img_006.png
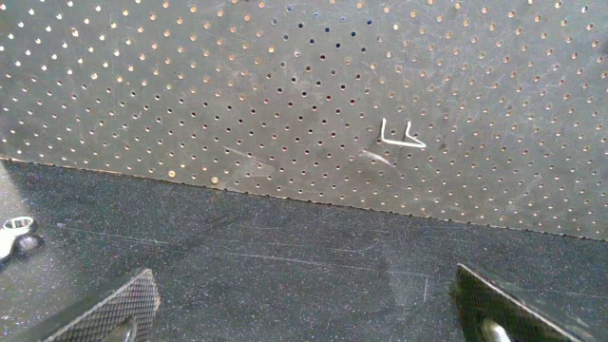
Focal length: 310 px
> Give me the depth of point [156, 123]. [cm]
34.6
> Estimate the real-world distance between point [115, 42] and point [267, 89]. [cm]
15.9
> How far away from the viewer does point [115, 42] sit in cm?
30.8
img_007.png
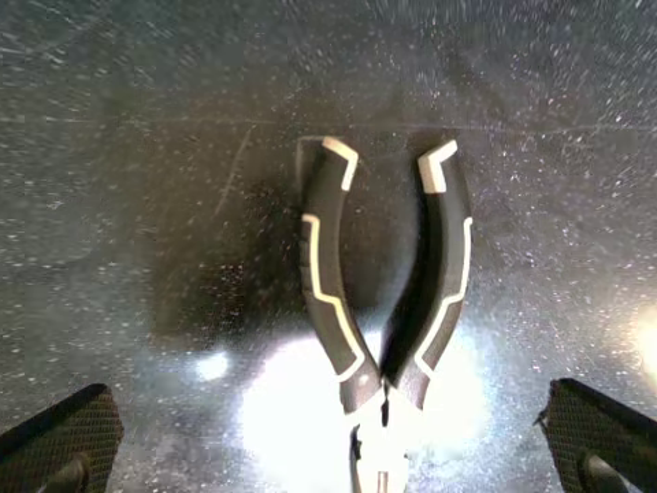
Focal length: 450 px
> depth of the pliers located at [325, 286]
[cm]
14.5
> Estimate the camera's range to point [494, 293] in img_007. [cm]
16.8
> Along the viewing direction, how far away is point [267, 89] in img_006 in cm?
32.5
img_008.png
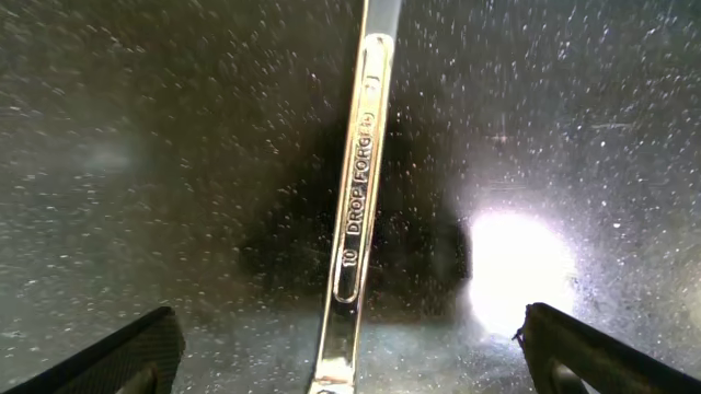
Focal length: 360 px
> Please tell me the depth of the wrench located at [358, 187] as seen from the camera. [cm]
11.7
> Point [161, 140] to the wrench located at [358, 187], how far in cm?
6.8
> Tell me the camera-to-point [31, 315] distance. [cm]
12.8
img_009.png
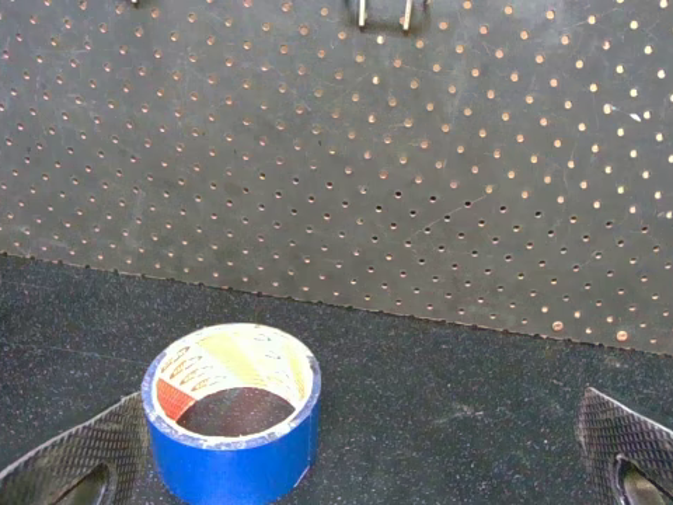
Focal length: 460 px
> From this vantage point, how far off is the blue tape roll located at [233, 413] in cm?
28.6
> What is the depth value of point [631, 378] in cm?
32.9
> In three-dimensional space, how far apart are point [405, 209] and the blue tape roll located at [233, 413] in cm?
18.3
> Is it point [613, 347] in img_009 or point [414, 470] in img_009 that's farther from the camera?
point [613, 347] in img_009
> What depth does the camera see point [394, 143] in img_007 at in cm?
15.9
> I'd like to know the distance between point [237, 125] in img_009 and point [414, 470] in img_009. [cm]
25.8
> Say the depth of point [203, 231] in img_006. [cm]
31.8
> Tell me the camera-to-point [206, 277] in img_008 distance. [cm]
12.6
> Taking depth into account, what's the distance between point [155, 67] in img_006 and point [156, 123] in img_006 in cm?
6.1
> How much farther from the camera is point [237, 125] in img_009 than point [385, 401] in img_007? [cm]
17.9
